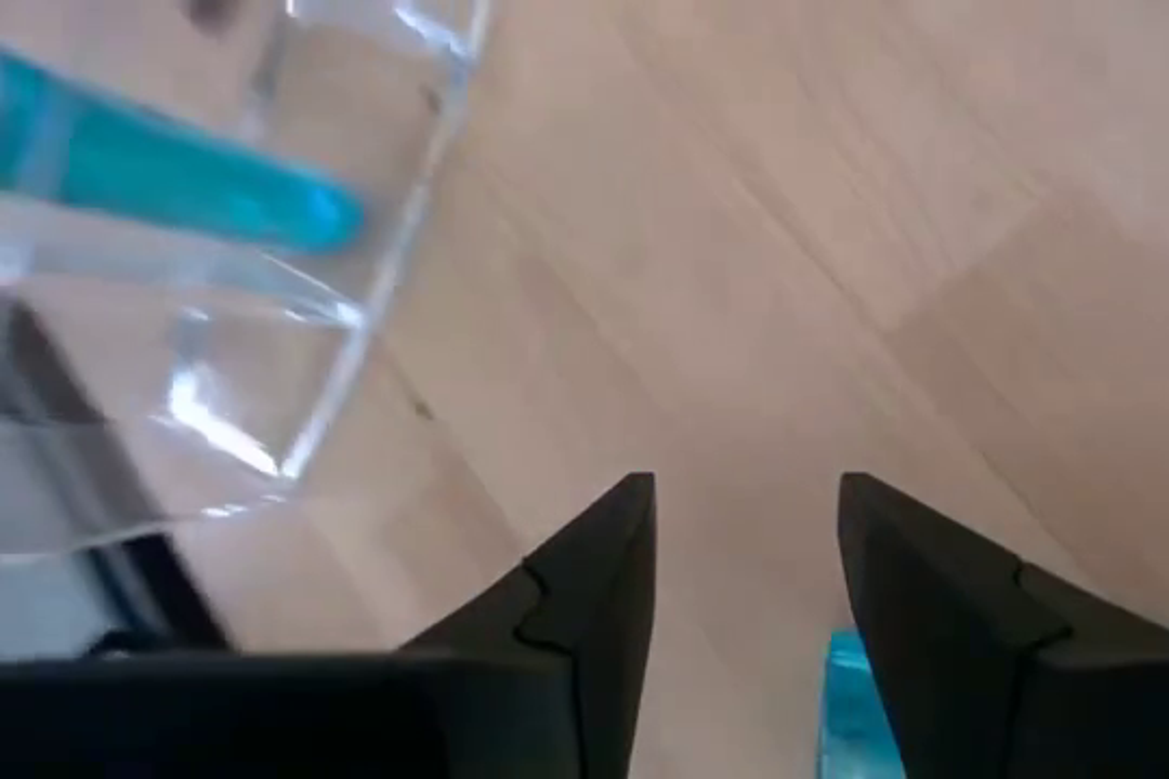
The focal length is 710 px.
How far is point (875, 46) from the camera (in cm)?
14.2
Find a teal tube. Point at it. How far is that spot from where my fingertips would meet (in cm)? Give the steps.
Where the fingertips would meet: at (757, 504), depth ≈ 10.9 cm
Teal tube: at (141, 169), depth ≈ 12.7 cm
Forward = object depth − fingertip depth = 12.7 − 10.9 = 1.8 cm
Right of the fingertips ≈ -11.0 cm
Down from the fingertips ≈ -5.7 cm
Distance = √(forward² + right² + down²) = √(1.8² + (-11.0)² + (-5.7)²) = 12.5 cm
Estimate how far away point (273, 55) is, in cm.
18.3
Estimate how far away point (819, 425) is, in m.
0.146
